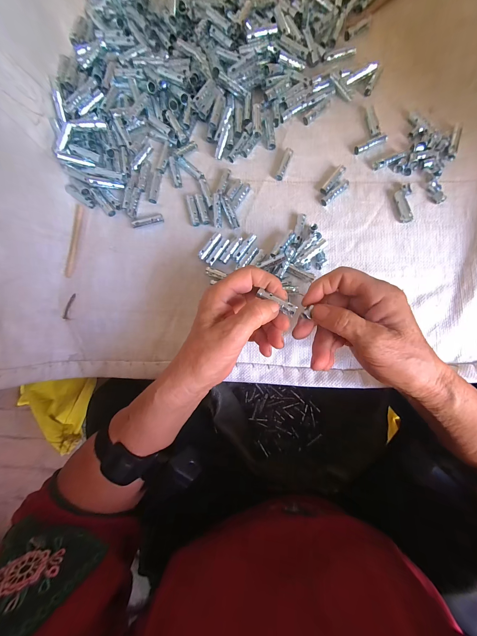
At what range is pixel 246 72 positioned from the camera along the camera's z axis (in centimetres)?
29.8

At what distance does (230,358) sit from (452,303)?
0.27 m

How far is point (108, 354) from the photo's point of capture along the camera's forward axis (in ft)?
1.02

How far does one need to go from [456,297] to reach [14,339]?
511 millimetres

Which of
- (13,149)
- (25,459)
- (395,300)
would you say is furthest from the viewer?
(25,459)

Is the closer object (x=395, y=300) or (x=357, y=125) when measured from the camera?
(x=395, y=300)

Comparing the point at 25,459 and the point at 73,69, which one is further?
the point at 25,459

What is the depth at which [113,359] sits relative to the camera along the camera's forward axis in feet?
1.01

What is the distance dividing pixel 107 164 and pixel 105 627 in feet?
1.57

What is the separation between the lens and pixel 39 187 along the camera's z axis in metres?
0.28

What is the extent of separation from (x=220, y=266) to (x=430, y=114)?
0.33 meters

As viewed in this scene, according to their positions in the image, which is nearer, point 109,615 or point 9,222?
point 109,615

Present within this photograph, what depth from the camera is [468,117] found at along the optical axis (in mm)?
285

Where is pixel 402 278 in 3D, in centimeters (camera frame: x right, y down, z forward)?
(19.7, -4.7, 27.7)

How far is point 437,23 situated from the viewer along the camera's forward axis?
30.5 cm

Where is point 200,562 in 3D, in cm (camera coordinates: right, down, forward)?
(-3.8, 24.9, 23.9)

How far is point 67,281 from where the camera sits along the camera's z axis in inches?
12.20

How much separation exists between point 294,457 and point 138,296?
46.7 cm

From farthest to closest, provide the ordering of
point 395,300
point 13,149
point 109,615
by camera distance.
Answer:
point 13,149, point 109,615, point 395,300

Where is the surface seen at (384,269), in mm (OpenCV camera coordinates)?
(177, -59, 280)

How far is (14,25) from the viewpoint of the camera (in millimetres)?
252

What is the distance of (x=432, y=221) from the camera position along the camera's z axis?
0.928 ft

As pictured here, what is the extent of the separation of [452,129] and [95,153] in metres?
0.45
